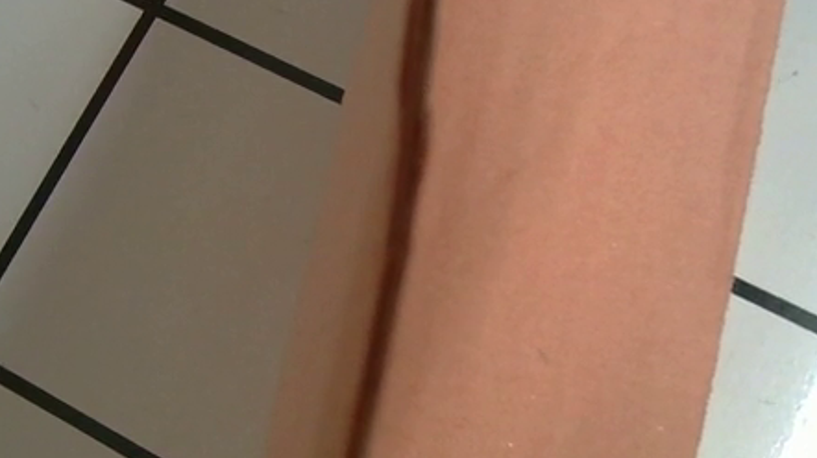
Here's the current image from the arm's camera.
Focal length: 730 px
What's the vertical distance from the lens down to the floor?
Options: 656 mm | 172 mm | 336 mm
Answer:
172 mm
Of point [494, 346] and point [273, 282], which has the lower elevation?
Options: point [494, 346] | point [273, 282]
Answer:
point [273, 282]
